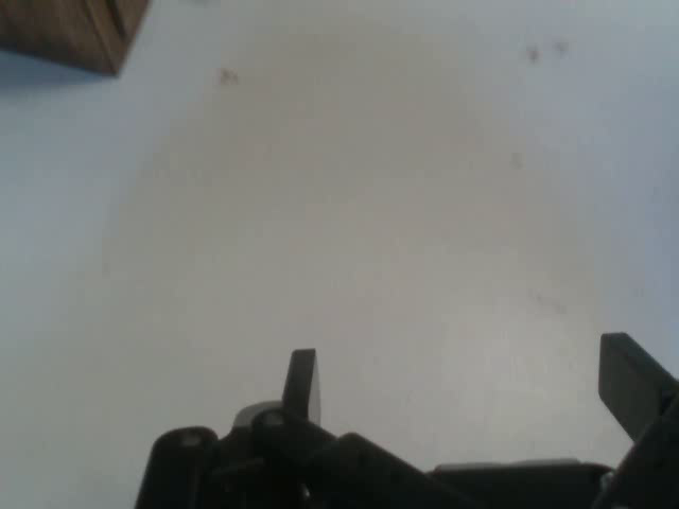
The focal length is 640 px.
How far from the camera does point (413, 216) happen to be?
14.75 inches

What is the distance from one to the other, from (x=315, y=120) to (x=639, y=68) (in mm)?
219

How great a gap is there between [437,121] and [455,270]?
0.10m

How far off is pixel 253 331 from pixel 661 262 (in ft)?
0.78

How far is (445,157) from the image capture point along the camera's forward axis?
39.1cm

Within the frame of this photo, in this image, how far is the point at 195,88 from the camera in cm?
39.4

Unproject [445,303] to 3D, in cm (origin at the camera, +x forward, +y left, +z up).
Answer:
(35.7, -5.8, -2.8)

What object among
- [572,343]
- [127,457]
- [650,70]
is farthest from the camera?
[650,70]

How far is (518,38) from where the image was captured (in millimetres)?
429

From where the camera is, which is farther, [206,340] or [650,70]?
[650,70]

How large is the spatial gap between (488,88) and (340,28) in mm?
104

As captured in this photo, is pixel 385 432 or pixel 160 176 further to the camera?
pixel 160 176

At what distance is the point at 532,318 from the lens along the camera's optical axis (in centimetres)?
35.8

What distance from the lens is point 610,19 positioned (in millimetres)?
441

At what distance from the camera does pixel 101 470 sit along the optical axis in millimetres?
312

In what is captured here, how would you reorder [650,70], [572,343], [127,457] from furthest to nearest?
[650,70], [572,343], [127,457]

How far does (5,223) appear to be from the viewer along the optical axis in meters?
0.35

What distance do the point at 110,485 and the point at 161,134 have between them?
195 millimetres

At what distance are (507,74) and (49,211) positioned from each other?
0.953 feet

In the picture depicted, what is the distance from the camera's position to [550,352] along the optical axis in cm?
35.2

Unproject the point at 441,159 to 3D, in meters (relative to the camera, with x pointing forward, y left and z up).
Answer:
(0.390, -0.062, 0.057)

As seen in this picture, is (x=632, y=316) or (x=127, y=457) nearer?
(x=127, y=457)

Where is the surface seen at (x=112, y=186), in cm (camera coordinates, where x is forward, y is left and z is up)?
(36.6, 12.9, 3.8)
